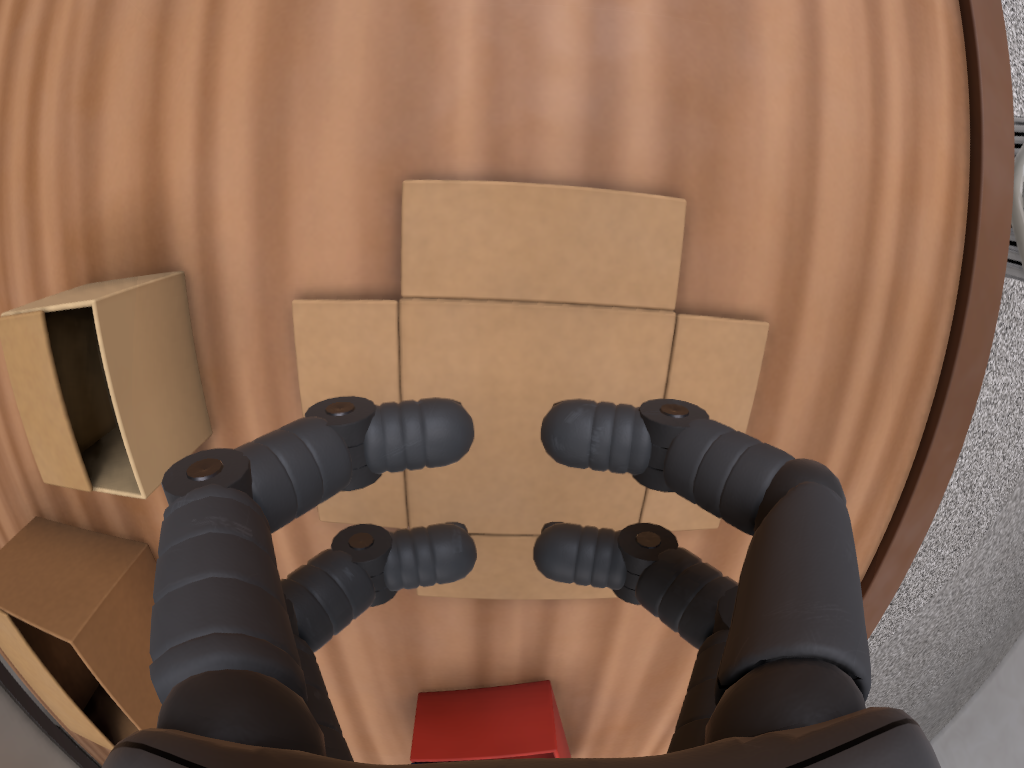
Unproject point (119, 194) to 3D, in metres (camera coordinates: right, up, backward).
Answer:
(-0.182, 0.088, -0.160)

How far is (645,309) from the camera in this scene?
0.604ft

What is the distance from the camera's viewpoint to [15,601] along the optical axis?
0.503 ft

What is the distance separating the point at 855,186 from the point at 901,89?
66 mm

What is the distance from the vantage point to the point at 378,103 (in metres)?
0.157

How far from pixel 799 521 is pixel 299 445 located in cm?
8.8

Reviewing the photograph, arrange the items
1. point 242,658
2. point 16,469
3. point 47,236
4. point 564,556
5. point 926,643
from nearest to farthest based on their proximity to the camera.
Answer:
point 242,658 → point 564,556 → point 47,236 → point 16,469 → point 926,643

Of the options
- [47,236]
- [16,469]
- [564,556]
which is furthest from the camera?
[16,469]

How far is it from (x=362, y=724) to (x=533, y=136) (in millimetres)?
399

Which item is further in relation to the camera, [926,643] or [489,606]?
[926,643]

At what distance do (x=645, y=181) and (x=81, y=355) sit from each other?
10.67 inches

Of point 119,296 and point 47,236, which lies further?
point 47,236

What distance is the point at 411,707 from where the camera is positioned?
0.285m

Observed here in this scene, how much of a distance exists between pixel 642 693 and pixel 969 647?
12.580 feet

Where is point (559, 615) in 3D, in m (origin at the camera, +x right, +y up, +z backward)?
(0.027, -0.130, -0.250)

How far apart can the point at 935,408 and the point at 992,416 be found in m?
1.907

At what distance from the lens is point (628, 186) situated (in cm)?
17.1

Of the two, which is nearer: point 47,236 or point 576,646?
point 47,236

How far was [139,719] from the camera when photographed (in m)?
0.179

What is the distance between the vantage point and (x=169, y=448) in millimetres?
167

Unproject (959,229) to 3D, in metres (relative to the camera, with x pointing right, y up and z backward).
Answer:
(0.245, 0.084, -0.174)

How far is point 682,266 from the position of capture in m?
0.183

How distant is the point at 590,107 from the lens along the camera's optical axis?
16.0 cm
